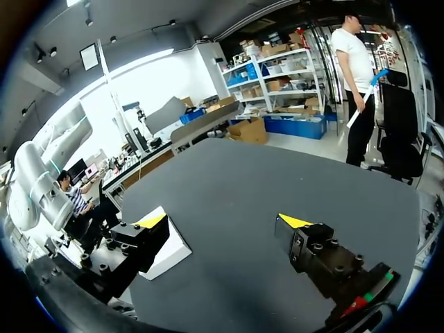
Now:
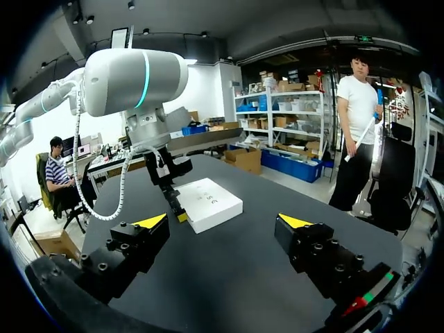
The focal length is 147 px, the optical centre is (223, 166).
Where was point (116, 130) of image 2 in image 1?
[117, 141]
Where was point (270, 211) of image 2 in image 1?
[290, 178]
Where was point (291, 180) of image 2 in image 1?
[298, 141]
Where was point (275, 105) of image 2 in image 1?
[264, 70]
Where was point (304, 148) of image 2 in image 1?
[304, 106]
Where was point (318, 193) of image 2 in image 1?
[328, 149]
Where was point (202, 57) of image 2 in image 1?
[178, 44]
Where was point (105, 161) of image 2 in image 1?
[115, 174]
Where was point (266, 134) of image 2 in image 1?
[263, 100]
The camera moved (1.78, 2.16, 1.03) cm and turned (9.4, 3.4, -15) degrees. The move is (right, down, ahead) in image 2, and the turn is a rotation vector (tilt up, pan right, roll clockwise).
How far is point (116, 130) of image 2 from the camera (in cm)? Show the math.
Match in image 1: (117, 141)
Lens distortion: too large to triangulate
Depth by eye ≈ 255.1 cm
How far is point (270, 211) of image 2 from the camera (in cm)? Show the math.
Match in image 1: (290, 178)
Lens distortion: too large to triangulate
Depth by eye ≈ 37.7 cm
